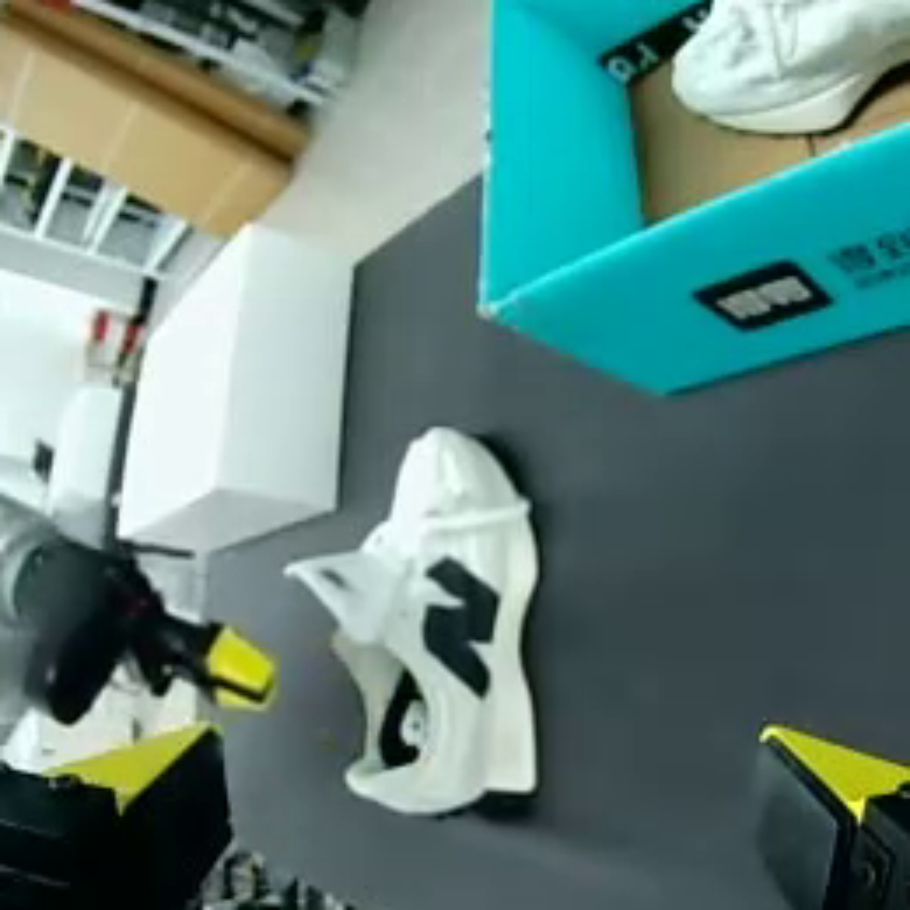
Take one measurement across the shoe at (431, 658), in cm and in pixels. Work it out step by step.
Real span ≈ 24.0 cm
Edge pixels: (396, 482), (461, 805)
Apparent span = sqrt((461 - 396)^2 + (805 - 482)^2) = 329 px
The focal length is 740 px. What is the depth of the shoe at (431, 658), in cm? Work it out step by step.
Distance from the camera = focal length * real span / apparent span = 740 * 24.0 / 329 = 54.0 cm
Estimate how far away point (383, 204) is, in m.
2.501
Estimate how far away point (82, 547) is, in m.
0.453
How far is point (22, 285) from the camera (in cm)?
418.3
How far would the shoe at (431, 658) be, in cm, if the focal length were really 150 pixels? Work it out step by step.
Distance from the camera = focal length * real span / apparent span = 150 * 24.0 / 329 = 10.9 cm
